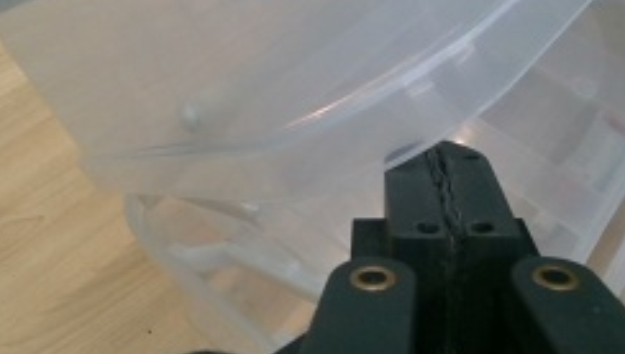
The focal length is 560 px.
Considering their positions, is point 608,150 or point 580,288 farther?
point 608,150

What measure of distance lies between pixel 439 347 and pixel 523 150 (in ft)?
1.006

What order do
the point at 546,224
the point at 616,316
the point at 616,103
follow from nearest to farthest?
the point at 616,316 → the point at 546,224 → the point at 616,103

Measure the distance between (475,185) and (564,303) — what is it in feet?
0.104

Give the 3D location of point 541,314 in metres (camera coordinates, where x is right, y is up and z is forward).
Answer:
(0.027, -0.016, 0.063)

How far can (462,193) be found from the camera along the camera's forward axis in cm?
9.1

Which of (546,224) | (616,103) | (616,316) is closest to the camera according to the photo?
(616,316)

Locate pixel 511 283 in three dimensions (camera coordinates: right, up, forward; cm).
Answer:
(2.6, -1.4, 7.1)

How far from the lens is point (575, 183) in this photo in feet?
1.127

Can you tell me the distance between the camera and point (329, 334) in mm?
63

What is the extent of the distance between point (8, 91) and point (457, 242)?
16.08 inches

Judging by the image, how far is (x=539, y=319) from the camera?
0.063 m

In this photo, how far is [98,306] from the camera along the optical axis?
0.317m

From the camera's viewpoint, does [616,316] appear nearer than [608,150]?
Yes

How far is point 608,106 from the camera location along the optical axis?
0.381 metres

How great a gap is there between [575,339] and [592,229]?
304 mm

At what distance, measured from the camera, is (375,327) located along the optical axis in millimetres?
64

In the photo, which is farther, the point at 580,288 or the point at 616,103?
the point at 616,103

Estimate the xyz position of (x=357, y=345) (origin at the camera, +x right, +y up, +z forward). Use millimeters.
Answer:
(5, -18, 61)

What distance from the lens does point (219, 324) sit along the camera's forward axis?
312 mm

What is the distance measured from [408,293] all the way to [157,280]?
0.277 metres

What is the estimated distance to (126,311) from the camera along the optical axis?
31.5 centimetres
